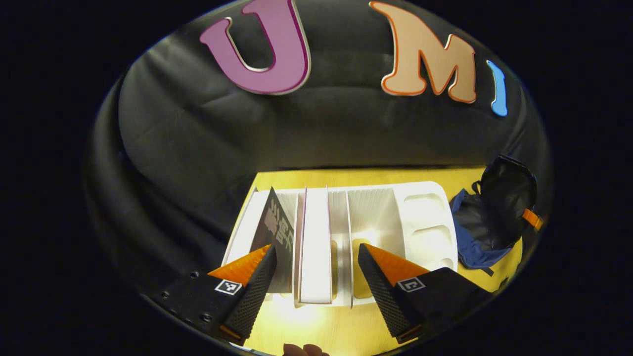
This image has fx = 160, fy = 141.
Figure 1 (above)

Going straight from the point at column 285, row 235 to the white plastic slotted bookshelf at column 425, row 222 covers 22.9 centimetres.
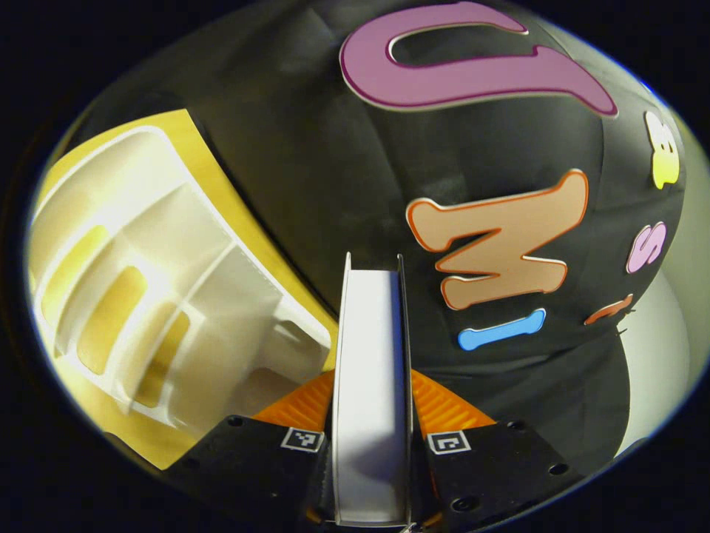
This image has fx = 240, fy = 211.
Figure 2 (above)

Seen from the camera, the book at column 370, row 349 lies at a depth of 11.3 centimetres.
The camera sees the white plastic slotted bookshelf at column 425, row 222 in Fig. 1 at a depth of 19.7 centimetres.
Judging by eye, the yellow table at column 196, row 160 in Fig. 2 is 35.0 centimetres from the camera.
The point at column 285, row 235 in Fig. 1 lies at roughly 24.3 centimetres from the camera.
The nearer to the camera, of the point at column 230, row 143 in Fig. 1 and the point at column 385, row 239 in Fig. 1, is the point at column 385, row 239 in Fig. 1.
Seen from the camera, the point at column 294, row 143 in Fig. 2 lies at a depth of 31.2 centimetres.
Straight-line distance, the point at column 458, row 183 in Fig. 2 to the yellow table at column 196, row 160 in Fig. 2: 48.1 centimetres.
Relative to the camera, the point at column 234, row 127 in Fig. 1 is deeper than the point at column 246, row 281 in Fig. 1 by 32.2 centimetres.
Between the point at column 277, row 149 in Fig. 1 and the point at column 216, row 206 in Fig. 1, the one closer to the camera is the point at column 277, row 149 in Fig. 1.
